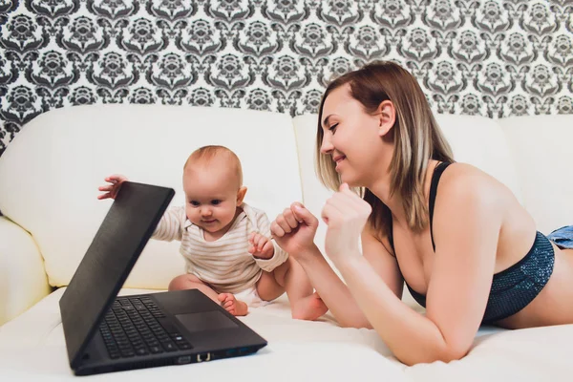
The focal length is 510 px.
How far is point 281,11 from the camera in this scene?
205cm

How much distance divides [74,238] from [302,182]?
0.72m

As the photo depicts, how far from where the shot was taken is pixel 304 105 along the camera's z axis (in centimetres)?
206

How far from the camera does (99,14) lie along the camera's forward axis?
1.93 meters

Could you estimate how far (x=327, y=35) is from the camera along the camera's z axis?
209 cm

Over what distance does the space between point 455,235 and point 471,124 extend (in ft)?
3.53

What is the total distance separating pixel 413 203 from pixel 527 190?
928 millimetres

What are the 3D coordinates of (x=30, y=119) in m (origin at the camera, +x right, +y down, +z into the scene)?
(-0.96, -0.27, 1.89)

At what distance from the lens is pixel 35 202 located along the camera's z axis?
1.49 m

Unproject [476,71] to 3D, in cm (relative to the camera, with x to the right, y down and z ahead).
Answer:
(83, -52, 221)

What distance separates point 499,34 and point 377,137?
1.47 meters

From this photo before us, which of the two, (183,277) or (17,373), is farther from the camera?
(183,277)

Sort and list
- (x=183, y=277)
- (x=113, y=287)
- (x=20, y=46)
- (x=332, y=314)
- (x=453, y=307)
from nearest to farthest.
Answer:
(x=113, y=287)
(x=453, y=307)
(x=332, y=314)
(x=183, y=277)
(x=20, y=46)

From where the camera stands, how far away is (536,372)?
793 mm

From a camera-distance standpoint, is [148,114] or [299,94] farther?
[299,94]

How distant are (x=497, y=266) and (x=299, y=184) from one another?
2.50 ft

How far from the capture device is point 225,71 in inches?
79.0

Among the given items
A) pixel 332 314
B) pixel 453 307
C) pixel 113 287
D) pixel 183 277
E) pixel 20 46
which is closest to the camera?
pixel 113 287

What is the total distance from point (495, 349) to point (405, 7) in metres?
1.64

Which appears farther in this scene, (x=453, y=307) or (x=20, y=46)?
(x=20, y=46)

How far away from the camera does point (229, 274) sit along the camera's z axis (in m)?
1.45

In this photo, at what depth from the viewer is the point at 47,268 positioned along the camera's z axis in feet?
4.85

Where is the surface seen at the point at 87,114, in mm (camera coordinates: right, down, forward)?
(-639, -247, 1624)
